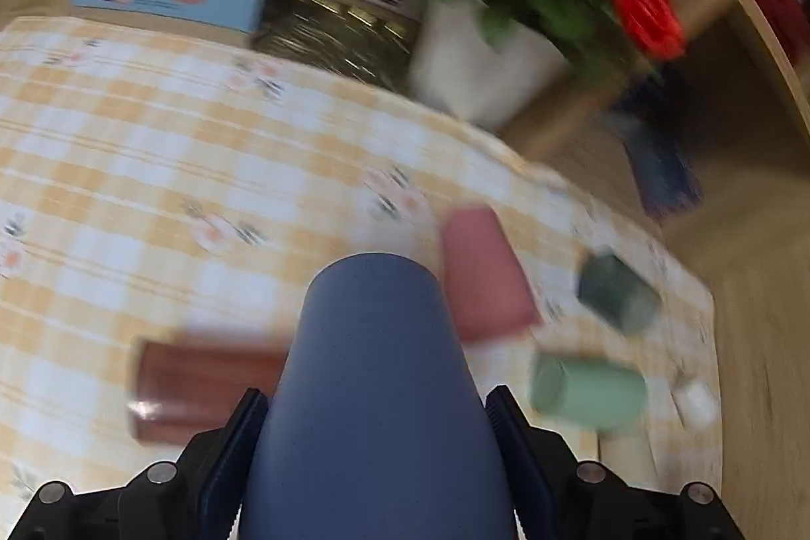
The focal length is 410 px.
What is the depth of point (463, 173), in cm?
41.1
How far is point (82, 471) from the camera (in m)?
0.19
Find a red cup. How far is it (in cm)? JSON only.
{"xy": [486, 284], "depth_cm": 29.7}
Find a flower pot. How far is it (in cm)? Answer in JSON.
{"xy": [456, 75], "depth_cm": 38.1}
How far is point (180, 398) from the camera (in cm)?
18.6
